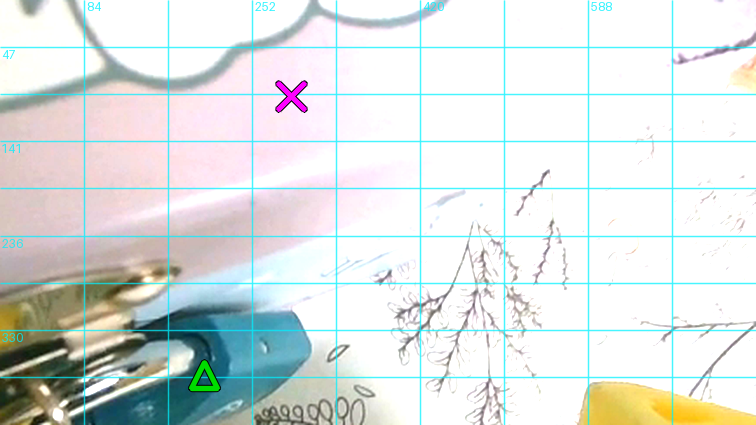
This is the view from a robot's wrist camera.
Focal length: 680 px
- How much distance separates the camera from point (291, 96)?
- ~47 millimetres.
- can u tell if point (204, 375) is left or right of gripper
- Left.
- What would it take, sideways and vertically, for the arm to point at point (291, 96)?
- 5 millimetres left and 55 millimetres up.
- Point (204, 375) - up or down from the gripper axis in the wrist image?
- Up.
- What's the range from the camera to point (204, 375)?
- ~76 millimetres.
